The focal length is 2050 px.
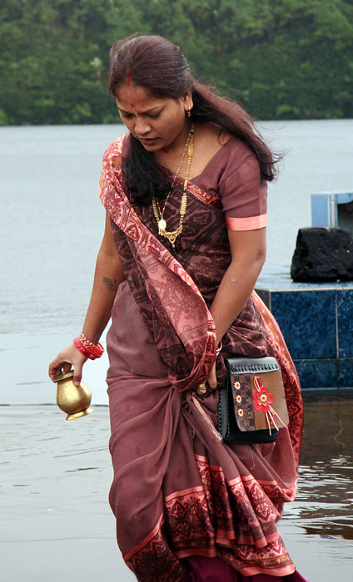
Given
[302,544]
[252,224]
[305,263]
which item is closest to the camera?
[252,224]

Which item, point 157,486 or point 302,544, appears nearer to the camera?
point 157,486

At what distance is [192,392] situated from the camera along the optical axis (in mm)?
5847

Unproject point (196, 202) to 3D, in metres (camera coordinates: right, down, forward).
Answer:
(0.06, -0.25, 5.72)

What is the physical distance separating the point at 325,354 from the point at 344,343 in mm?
127

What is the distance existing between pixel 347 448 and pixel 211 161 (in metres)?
4.09

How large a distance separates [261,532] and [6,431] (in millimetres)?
5191

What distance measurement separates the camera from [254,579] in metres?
5.80

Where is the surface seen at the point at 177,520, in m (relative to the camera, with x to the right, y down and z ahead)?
(0.00, 0.64, 5.68)

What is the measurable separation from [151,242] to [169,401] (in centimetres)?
46

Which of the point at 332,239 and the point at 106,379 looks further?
the point at 332,239

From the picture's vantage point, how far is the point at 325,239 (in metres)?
12.4

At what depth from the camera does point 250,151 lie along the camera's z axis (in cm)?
569

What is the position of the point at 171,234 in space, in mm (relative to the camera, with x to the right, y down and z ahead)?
(-13, -159, 5777)

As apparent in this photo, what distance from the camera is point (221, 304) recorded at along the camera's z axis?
5747mm

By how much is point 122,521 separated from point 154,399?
0.40m

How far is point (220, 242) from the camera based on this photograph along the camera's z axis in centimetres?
580

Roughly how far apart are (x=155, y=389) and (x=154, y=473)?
1.00 ft

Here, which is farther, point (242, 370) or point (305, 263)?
point (305, 263)

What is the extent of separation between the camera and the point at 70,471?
9.28m

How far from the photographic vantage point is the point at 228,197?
5.66 metres

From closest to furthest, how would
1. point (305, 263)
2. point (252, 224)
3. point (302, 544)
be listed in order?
point (252, 224), point (302, 544), point (305, 263)

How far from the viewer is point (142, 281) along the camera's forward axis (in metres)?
5.90
